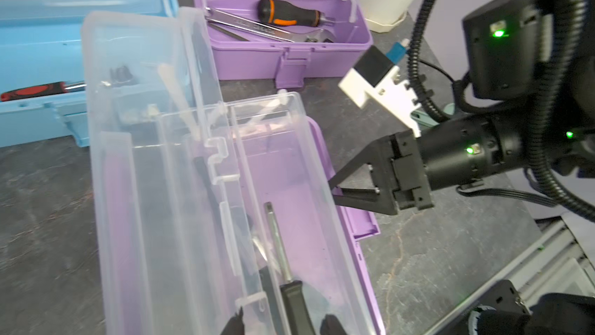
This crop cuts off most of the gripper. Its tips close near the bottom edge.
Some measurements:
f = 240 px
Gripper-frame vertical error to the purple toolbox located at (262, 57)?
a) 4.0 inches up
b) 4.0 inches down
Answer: a)
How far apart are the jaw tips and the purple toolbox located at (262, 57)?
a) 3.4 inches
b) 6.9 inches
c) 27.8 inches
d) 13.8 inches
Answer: d)
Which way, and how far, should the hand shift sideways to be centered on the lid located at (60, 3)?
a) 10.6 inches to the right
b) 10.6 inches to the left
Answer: b)
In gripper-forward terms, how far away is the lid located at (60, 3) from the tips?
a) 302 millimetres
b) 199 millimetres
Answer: a)
